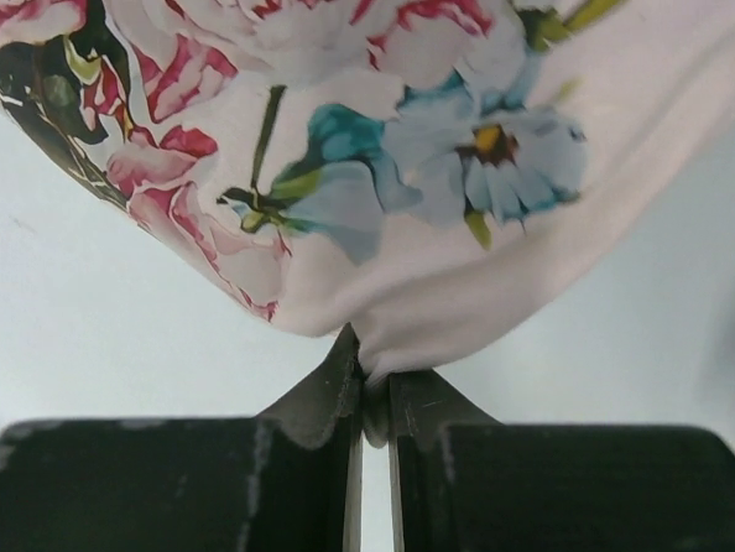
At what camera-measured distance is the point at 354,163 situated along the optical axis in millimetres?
98

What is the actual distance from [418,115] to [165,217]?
0.059 metres

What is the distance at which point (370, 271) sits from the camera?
0.107 meters

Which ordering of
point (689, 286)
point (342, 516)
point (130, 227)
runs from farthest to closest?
point (130, 227), point (689, 286), point (342, 516)

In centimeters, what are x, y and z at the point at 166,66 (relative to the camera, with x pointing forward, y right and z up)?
(9.6, -4.0, 4.1)

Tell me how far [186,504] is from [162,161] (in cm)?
8.9

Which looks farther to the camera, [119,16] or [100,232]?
[100,232]

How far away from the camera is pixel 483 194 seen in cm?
9.9

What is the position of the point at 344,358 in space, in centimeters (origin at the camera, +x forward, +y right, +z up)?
(11.0, -0.5, -1.9)

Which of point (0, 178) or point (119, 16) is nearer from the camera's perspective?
point (119, 16)

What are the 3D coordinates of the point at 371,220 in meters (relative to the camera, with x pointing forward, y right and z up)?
(0.103, 0.001, 0.012)

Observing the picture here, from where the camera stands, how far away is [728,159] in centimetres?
13.4

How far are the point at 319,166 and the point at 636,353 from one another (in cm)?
14.6

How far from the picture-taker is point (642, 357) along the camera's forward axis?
0.179m

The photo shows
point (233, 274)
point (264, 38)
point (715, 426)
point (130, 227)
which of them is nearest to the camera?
point (264, 38)

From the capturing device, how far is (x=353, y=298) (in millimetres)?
109

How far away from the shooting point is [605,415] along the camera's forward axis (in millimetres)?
200

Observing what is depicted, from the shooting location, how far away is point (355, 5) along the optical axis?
0.086m

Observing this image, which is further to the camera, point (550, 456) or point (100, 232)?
point (100, 232)

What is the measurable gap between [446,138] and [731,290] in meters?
0.124

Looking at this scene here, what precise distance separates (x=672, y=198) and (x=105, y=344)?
0.282 meters

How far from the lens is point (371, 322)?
0.364 feet

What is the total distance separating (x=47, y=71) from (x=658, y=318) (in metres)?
0.191
